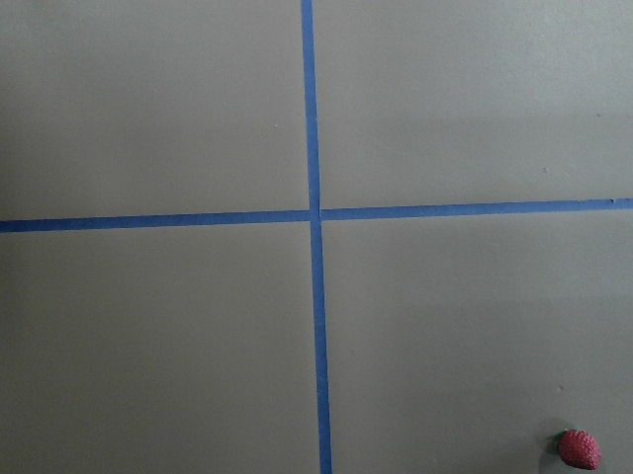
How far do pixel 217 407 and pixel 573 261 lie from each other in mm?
331

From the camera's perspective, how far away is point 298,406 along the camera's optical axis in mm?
385

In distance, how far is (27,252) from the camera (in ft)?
1.252

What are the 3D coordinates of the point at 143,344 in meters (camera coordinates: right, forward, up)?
(-0.144, 0.382, -0.087)

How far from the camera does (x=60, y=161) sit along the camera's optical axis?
386 mm

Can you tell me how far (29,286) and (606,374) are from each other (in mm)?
497

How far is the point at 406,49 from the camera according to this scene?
1.325 ft

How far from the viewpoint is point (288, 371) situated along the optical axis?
386mm

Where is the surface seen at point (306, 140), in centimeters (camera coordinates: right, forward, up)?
(-0.9, 39.6, 8.5)

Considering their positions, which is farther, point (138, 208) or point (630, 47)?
point (630, 47)

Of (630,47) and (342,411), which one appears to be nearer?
(342,411)

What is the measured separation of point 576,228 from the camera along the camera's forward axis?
0.404 meters

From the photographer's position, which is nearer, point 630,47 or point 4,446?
point 4,446

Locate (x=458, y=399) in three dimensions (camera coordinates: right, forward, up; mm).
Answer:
(120, 392, -136)

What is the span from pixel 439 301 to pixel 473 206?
8.8 cm

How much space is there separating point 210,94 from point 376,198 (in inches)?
6.64

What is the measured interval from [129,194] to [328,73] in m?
0.200

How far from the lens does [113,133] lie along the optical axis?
38.9 centimetres

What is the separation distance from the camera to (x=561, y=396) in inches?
15.59

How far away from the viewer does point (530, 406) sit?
1.294 feet

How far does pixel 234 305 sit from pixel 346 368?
0.355ft
